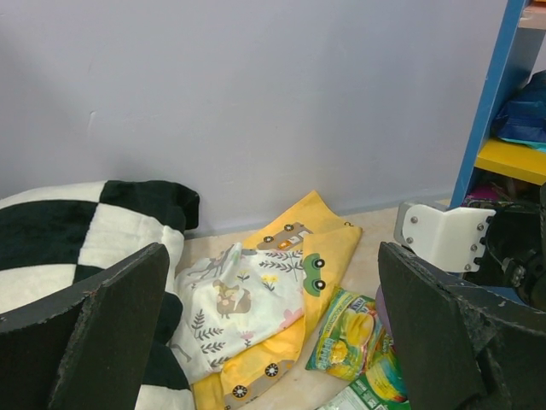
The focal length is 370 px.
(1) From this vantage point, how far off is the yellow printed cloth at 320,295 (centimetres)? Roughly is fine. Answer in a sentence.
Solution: The yellow printed cloth at 320,295 sits 56 centimeters from the camera.
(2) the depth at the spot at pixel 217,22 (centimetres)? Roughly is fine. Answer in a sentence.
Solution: Relative to the camera, the spot at pixel 217,22 sits at a depth of 53 centimeters.
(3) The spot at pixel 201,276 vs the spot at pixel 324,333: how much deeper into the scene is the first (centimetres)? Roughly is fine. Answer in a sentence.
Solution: The spot at pixel 201,276 is more remote from the camera than the spot at pixel 324,333 by 10 centimeters.
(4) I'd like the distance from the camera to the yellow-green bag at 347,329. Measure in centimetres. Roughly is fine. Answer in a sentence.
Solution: The distance from the camera to the yellow-green bag at 347,329 comes out to 50 centimeters.
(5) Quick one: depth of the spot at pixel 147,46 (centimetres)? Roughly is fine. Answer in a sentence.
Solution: Seen from the camera, the spot at pixel 147,46 lies at a depth of 54 centimeters.
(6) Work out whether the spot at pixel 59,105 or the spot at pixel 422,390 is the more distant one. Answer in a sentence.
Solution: Of the spot at pixel 59,105 and the spot at pixel 422,390, the one farther from the camera is the spot at pixel 59,105.
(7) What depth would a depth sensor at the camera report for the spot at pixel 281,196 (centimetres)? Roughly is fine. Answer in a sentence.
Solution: The distance from the camera to the spot at pixel 281,196 is 73 centimeters.
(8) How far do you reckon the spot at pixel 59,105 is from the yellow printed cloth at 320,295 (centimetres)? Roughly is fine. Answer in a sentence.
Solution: As the crow flies, the spot at pixel 59,105 to the yellow printed cloth at 320,295 is 50 centimeters.
